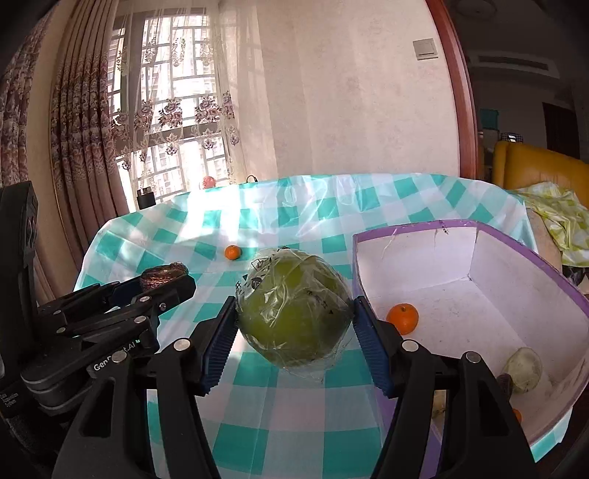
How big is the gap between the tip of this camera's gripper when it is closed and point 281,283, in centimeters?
3.5

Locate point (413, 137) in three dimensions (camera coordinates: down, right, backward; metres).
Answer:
(-0.400, 0.438, -0.699)

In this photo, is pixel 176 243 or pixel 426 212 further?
pixel 176 243

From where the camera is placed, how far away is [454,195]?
1.379 feet

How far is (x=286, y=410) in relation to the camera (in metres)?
0.197

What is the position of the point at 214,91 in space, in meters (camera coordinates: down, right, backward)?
(-0.945, -0.505, -1.111)

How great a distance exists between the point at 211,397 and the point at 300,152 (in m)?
1.123

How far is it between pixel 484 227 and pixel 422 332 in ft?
0.662

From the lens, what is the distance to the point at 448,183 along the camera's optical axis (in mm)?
455

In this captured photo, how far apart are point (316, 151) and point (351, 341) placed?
3.483 ft

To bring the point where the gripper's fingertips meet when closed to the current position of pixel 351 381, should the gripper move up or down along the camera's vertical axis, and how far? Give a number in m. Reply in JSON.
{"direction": "down", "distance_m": 0.121}

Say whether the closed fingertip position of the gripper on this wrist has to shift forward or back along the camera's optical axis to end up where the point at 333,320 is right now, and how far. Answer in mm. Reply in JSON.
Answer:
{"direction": "back", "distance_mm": 35}

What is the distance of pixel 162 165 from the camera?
1.168 metres

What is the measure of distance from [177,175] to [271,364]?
1.447 meters

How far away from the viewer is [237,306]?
0.105m

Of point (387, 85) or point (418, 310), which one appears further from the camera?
point (387, 85)

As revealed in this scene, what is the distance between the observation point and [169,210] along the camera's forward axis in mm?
594

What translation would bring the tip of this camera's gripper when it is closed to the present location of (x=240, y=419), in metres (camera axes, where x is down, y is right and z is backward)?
(0.154, -0.062, -0.059)

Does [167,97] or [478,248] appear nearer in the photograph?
[478,248]

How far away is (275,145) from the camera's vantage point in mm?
1016

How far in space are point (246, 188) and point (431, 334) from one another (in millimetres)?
555

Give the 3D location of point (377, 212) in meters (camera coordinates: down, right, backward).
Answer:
(-0.081, 0.207, -0.550)

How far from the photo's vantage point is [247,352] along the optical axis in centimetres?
28.3

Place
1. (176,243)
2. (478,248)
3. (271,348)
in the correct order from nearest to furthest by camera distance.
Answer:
(271,348), (478,248), (176,243)

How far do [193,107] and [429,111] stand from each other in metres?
1.238

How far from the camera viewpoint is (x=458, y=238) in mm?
313

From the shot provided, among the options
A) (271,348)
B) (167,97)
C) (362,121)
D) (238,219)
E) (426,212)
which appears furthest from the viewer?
(167,97)
